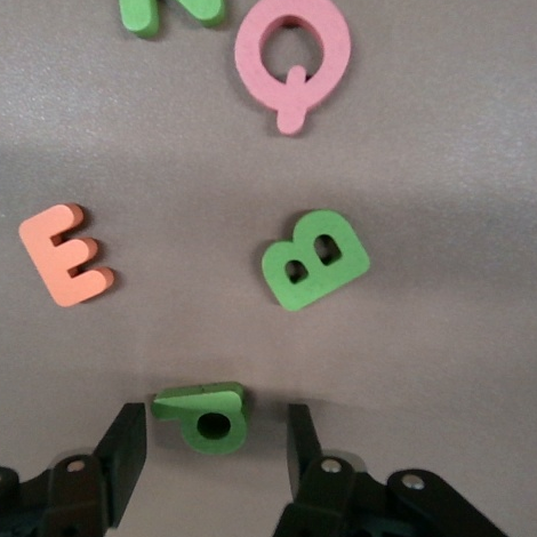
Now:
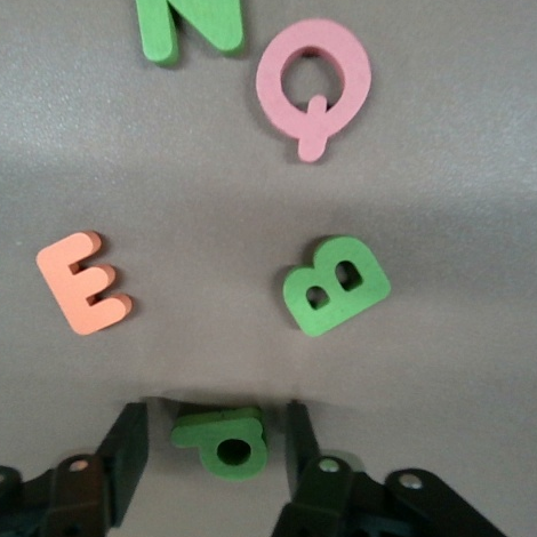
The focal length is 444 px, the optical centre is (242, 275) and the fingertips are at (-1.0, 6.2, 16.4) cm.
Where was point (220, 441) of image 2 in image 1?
[200, 414]
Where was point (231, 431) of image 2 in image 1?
[211, 404]
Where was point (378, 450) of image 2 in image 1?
[372, 441]
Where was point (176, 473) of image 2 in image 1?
[163, 455]
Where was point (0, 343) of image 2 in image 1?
out of view
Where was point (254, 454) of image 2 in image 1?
[233, 428]
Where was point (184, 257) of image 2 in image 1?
[165, 231]
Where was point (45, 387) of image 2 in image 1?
[30, 360]
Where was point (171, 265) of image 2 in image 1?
[153, 239]
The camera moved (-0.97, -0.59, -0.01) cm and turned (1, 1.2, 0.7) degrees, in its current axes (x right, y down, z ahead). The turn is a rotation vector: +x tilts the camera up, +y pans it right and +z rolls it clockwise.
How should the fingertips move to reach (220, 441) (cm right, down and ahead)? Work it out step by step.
In image 1: (200, 414)
Lens distortion: small
With the camera's turn undone = (200, 414) rotated by (-1, -1.2, -0.7) degrees = (192, 423)
Shift in x = 192 - 220 = -28 px
Pixels from centre = 192 - 242 = -50 px
Depth = (focal length * move right - pixels from centre * move ahead) / shift = (444 * (-0.97) - (-50) * (-0.01)) / (-28) = (-430.68 - 0.5) / (-28) = -431.18 / (-28) = 15.4 cm
Right of the camera = (x - centre x) * depth / focal length = (220 - 242) * 15.4 / 444 = -0.8 cm
Down from the camera = (y - centre y) * depth / focal length = (441 - 275) * 15.4 / 444 = 5.8 cm
Offset = (right, down, depth) - fingertips = (-0.8, 5.8, 15.4) - (-1.0, 6.2, 16.4) = (0.2, -0.4, -1.0) cm
Between the fingers? yes
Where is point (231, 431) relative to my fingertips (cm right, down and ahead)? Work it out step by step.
In image 1: (211, 404)
Lens distortion: small
With the camera's turn undone = (211, 404) rotated by (-1, -1.2, -0.7) degrees = (203, 413)
Shift in x = 203 - 231 = -28 px
Pixels from centre = 203 - 242 = -39 px
Depth = (focal length * move right - pixels from centre * move ahead) / shift = (444 * (-0.97) - (-39) * (-0.01)) / (-28) = (-430.68 - 0.39) / (-28) = -431.07 / (-28) = 15.4 cm
Right of the camera = (x - centre x) * depth / focal length = (231 - 242) * 15.4 / 444 = -0.4 cm
Down from the camera = (y - centre y) * depth / focal length = (431 - 275) * 15.4 / 444 = 5.4 cm
Offset = (right, down, depth) - fingertips = (-0.4, 5.4, 15.4) - (-1.0, 6.2, 16.4) = (0.6, -0.8, -1.0) cm
Between the fingers? yes
